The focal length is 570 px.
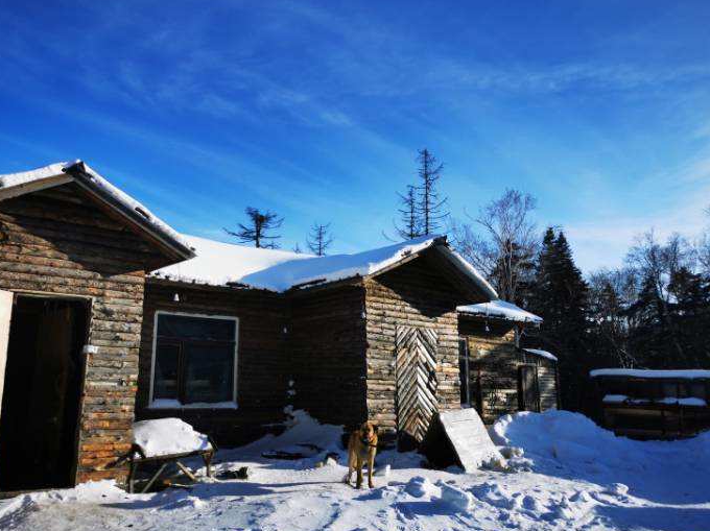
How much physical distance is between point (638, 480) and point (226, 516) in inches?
345

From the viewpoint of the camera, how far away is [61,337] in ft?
35.1

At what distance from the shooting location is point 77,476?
8099 millimetres

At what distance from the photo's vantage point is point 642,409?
18.7 meters

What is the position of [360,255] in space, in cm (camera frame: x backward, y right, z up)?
(-1416, 14, 26)

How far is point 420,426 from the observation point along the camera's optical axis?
13085 millimetres

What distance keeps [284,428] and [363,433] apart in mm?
5036

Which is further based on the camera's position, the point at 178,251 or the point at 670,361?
the point at 670,361

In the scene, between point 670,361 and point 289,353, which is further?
point 670,361

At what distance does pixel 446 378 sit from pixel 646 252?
27.8 metres

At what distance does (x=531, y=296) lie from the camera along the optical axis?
34.6 m

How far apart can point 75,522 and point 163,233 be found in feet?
14.0

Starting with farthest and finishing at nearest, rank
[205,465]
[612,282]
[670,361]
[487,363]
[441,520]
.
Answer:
[612,282] > [670,361] > [487,363] > [205,465] > [441,520]

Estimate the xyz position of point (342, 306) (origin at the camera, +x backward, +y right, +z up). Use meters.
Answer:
(-13.07, -0.28, -0.94)

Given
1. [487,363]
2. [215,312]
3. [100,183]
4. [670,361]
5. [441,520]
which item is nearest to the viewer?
[441,520]

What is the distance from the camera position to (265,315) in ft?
45.2

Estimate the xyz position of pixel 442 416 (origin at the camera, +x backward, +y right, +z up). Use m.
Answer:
(-11.96, 1.81, -3.16)

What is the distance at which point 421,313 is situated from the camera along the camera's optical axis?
13.8 m

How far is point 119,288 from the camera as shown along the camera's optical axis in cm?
891

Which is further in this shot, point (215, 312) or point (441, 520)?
point (215, 312)

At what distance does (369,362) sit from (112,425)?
553 centimetres

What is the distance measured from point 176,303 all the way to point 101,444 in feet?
14.4

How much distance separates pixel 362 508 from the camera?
738 centimetres
